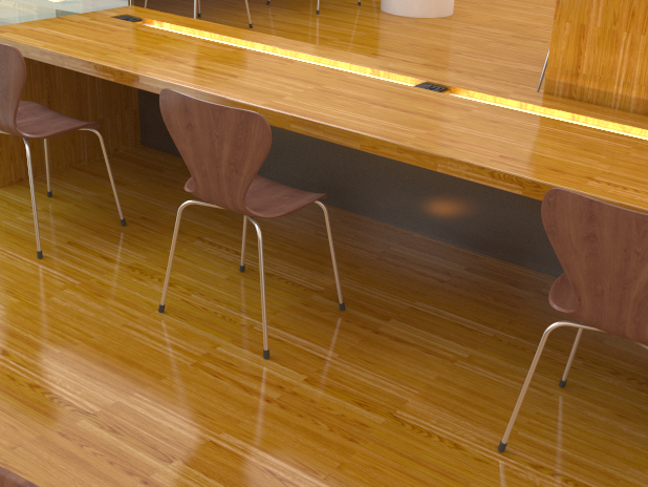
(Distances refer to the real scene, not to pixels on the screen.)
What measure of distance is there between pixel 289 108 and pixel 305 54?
69cm

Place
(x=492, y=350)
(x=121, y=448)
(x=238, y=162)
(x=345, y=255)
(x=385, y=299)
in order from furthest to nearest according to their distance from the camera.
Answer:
(x=345, y=255)
(x=385, y=299)
(x=492, y=350)
(x=238, y=162)
(x=121, y=448)

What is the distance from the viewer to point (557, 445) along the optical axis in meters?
2.27

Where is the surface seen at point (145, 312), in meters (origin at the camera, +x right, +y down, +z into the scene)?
(-0.53, 0.20, 2.81)

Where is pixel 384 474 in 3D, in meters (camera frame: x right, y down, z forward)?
(0.14, 0.53, 2.15)

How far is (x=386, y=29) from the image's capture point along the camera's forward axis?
4.88 metres

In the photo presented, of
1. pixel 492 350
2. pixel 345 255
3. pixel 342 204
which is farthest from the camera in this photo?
pixel 342 204

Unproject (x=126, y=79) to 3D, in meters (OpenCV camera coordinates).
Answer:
(-0.63, -0.53, 3.02)

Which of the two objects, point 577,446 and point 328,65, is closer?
point 577,446

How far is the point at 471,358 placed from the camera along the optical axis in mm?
2629

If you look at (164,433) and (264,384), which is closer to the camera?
(164,433)

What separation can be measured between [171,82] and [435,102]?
2.69ft

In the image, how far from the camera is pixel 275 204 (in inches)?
104

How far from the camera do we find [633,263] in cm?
188

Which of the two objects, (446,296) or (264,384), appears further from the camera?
(446,296)

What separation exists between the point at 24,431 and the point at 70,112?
1872 mm

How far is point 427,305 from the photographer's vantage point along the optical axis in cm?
291

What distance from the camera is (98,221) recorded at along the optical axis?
3.40 metres

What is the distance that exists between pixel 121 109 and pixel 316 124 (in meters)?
1.69

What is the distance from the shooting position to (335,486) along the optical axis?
211cm

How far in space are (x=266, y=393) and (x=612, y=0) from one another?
155 centimetres

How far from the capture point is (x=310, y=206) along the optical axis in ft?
11.8

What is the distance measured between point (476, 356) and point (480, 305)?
1.01ft
